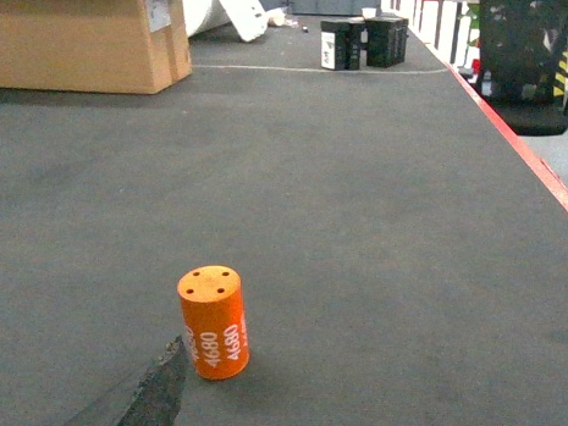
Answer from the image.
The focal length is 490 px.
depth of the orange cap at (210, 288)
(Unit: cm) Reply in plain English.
The orange cap at (210, 288) has a depth from the camera of 35.7 cm.
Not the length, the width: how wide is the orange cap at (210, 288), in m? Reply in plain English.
The orange cap at (210, 288) measures 0.041 m across.
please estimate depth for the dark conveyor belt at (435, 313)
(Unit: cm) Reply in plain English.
From where the picture was taken, the dark conveyor belt at (435, 313) is about 46.8 cm away.
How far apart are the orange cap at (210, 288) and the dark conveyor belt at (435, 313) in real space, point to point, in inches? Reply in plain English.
The estimated distance from the dark conveyor belt at (435, 313) to the orange cap at (210, 288) is 8.6 in.
